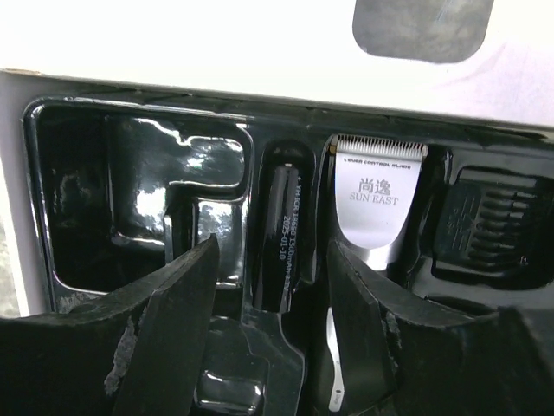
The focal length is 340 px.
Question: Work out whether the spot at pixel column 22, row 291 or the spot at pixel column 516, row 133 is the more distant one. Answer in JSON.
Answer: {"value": "spot at pixel column 22, row 291"}

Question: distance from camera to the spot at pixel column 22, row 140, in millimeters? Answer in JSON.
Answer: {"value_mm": 152}

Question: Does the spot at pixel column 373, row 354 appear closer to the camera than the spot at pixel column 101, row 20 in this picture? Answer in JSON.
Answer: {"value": true}

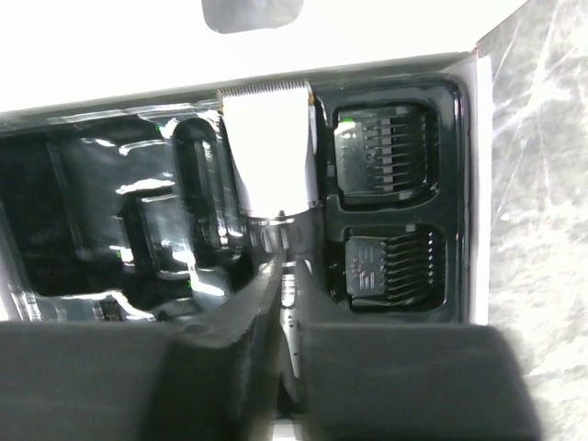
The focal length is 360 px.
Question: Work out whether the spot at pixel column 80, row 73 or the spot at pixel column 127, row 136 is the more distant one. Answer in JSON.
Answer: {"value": "spot at pixel column 127, row 136"}

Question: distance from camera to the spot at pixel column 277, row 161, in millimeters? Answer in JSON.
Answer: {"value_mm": 188}

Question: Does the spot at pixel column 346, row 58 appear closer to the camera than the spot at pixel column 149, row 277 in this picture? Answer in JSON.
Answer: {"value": true}

